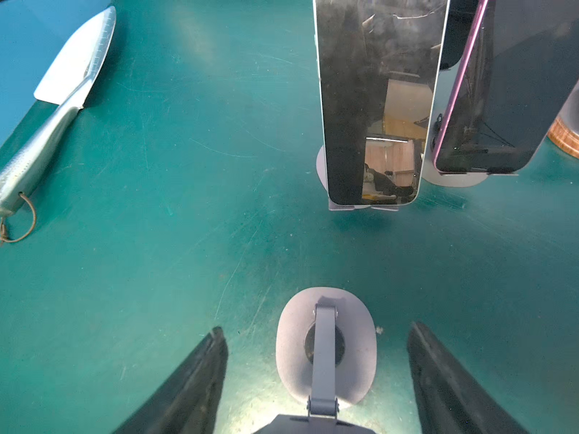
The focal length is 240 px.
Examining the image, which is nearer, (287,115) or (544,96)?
(544,96)

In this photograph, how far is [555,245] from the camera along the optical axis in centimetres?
19.0

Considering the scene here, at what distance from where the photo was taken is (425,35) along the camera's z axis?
4.85 inches

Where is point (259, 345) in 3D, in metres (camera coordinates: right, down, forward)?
(-0.024, 0.102, 0.219)

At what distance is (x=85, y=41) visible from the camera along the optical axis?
1.107 ft

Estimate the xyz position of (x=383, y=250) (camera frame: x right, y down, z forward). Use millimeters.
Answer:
(87, 28, 217)

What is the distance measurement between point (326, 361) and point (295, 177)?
0.514 ft

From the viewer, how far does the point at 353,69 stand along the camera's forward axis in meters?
0.141

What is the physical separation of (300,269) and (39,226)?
295 millimetres

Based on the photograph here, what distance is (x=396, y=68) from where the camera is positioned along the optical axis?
0.136m

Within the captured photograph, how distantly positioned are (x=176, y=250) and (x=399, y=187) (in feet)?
0.713

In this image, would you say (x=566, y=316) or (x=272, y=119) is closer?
(x=566, y=316)

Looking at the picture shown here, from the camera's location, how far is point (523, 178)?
0.684ft

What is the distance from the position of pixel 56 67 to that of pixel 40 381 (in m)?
0.337

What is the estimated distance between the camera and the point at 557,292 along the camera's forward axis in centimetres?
18.1

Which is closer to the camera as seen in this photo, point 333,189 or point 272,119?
point 333,189

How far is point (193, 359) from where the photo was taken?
0.264ft

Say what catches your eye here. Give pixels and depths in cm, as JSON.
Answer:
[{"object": "metal trowel", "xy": [48, 124], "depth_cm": 31.3}, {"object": "pink-edged phone", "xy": [507, 86], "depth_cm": 13.8}]
